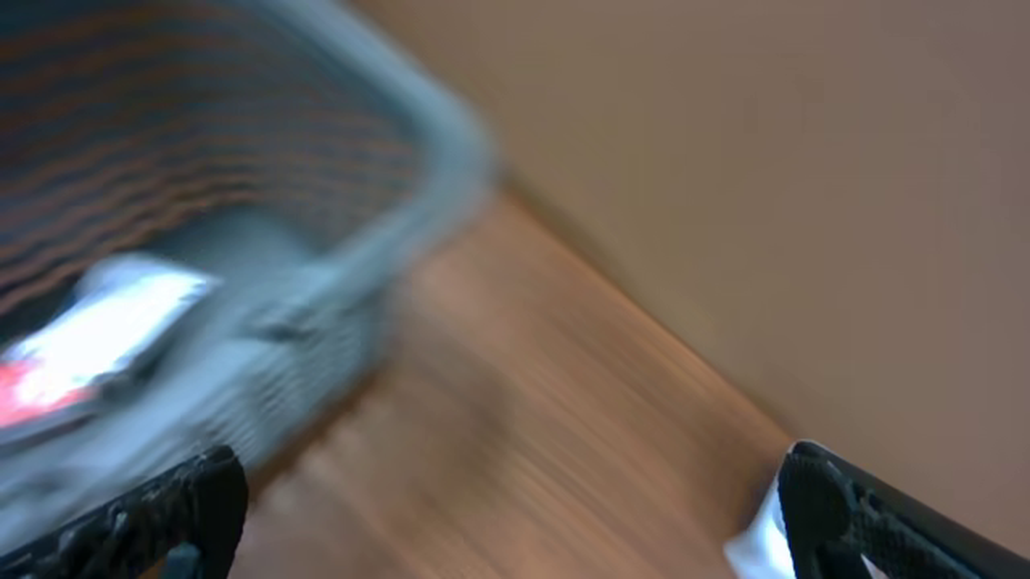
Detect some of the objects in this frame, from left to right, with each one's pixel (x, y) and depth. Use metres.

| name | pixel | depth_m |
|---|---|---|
| white object | [124, 306] | 0.454 |
| gray plastic basket | [198, 123] | 0.460 |

